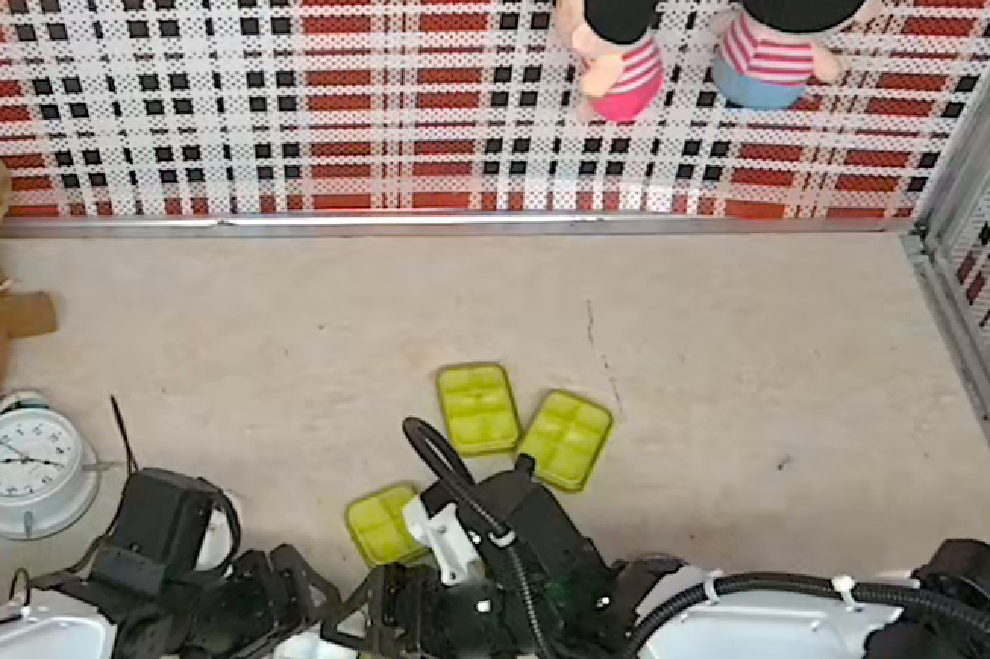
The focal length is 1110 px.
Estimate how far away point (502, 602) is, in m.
0.770
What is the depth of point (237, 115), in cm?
118.5
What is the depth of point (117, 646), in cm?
66.1
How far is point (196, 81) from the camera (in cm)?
114.6
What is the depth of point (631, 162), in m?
1.257
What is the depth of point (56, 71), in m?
1.135
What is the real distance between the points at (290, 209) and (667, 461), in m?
0.517
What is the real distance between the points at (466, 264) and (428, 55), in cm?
23.1
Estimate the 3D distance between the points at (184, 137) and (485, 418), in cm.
45.5
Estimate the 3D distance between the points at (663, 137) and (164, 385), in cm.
60.4
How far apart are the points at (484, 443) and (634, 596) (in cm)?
38.1
